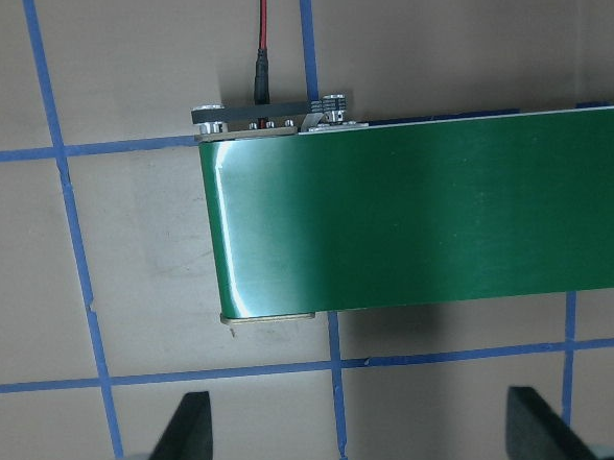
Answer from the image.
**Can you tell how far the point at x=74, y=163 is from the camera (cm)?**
45.3

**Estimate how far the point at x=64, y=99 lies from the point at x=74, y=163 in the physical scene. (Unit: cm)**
5.7

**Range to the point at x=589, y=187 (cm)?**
38.0

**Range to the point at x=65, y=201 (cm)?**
46.2

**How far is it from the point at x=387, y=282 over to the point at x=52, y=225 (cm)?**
32.1

